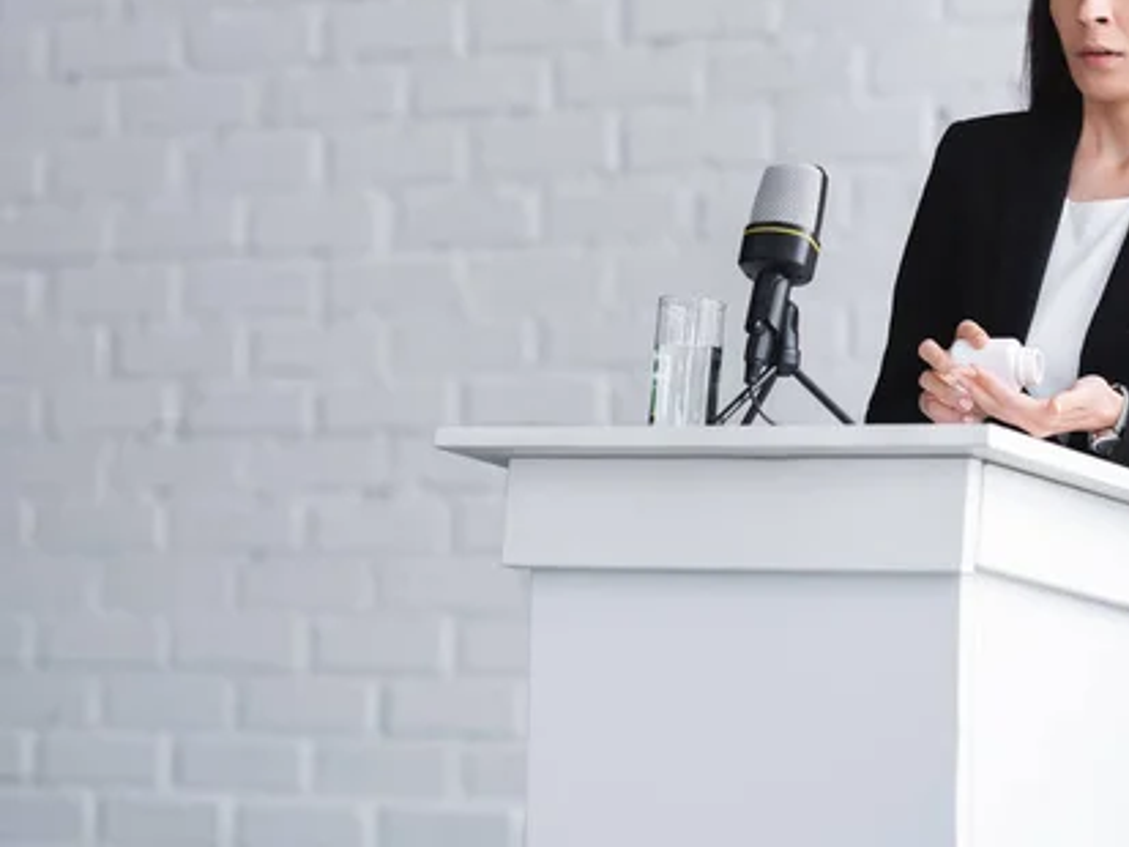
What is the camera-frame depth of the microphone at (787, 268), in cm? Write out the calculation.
Opposite edges: (795, 163), (753, 379)
Real size across the view ≈ 21.8 cm
Size in pixels = √((795 - 753)² + (379 - 163)²) = 220 px
Focal length ≈ 7830 px
Depth = focal length × real size / size in pixels = 7830 × 21.8 / 220 = 775.9 cm
